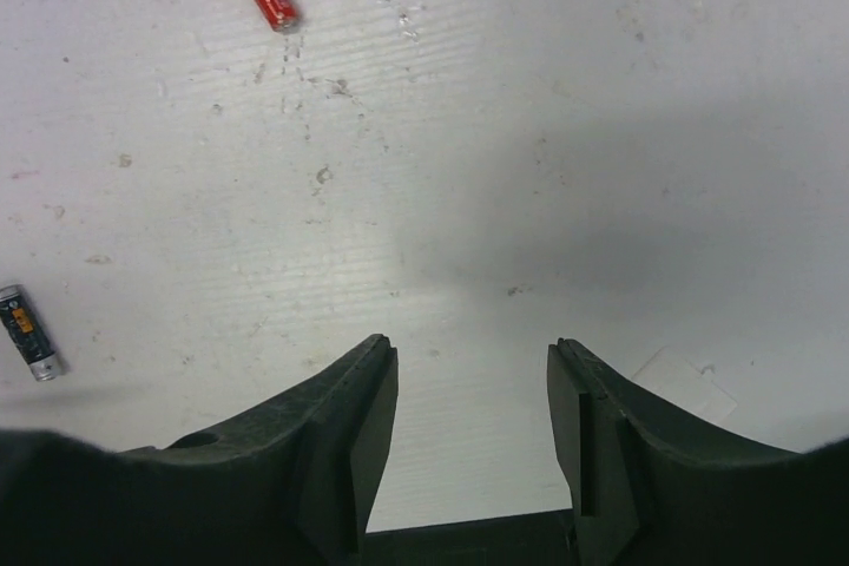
left/right distance from the fingertips to the dark-looking battery near x=48, y=366
In mm, please. Answer: left by 184 mm
Measured only along the gripper's pointing direction, how far away from the fingertips is the dark-looking battery near x=48, y=366? In mm, please. Answer: 31 mm
